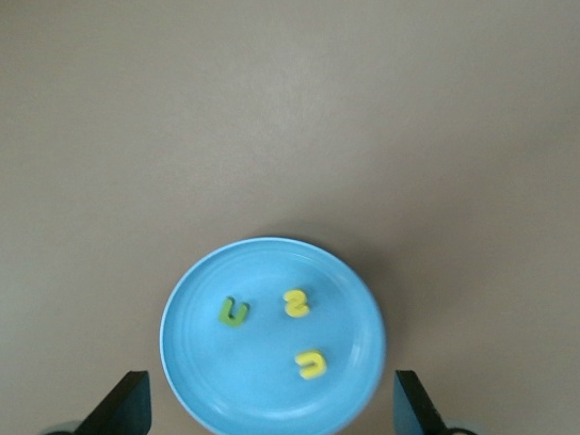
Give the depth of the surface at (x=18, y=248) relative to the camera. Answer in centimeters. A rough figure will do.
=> 38
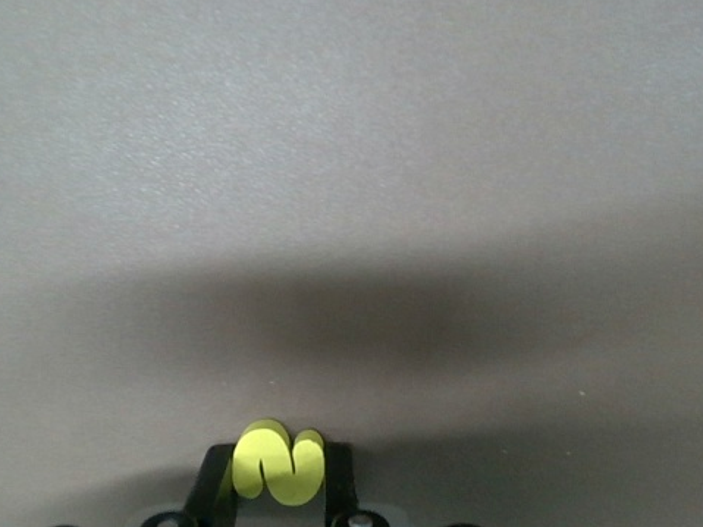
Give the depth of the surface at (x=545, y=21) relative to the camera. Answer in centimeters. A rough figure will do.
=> 15
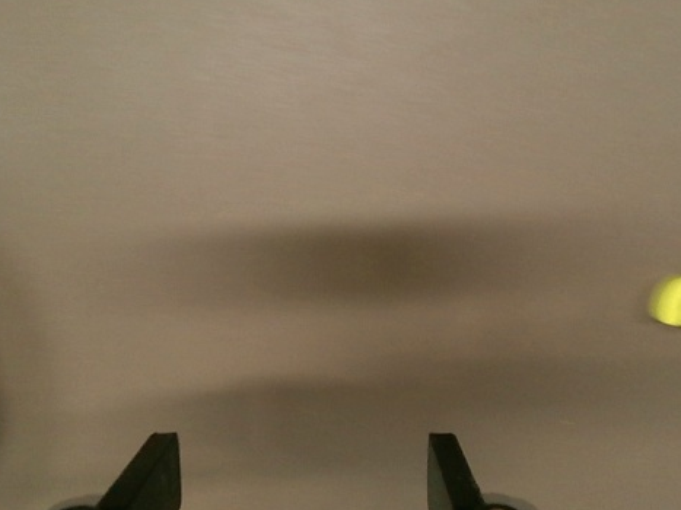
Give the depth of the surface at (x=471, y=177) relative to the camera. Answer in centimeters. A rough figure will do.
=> 21
